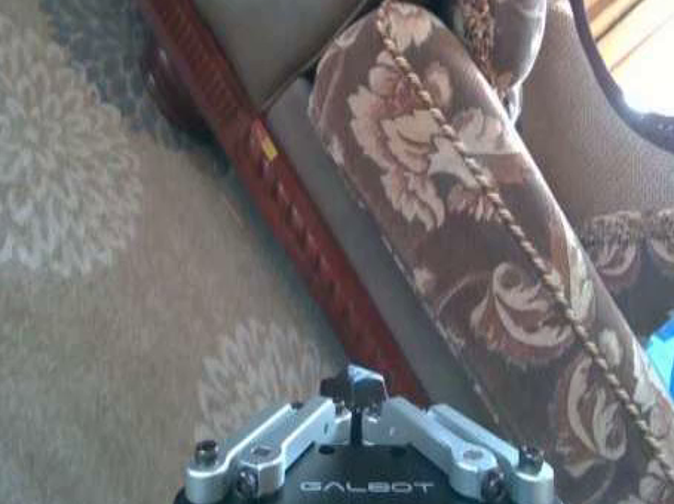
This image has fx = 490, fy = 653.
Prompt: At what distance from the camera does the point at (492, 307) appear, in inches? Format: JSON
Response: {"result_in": 27.6}

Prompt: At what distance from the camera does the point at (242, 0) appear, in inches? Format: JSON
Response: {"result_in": 29.7}

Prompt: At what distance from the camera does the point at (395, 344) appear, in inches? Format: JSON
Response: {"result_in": 33.3}

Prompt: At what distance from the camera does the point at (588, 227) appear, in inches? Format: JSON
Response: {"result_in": 50.1}

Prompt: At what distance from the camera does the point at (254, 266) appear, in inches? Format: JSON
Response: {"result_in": 35.0}

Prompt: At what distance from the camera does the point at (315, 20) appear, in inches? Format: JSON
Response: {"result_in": 28.7}

